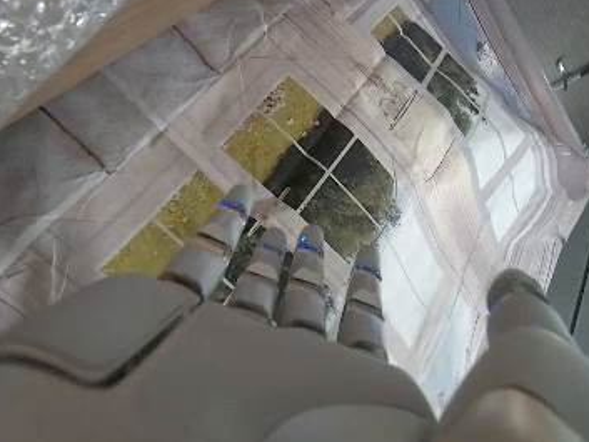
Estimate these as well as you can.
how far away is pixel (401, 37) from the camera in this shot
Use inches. 26.7 inches.
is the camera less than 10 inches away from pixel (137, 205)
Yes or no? No
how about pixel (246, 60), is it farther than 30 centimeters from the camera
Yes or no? Yes
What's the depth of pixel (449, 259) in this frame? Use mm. I'd say 652 millimeters.
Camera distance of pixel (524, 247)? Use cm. Roughly 81.0 centimeters.
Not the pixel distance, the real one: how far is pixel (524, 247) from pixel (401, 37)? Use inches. About 20.1 inches.
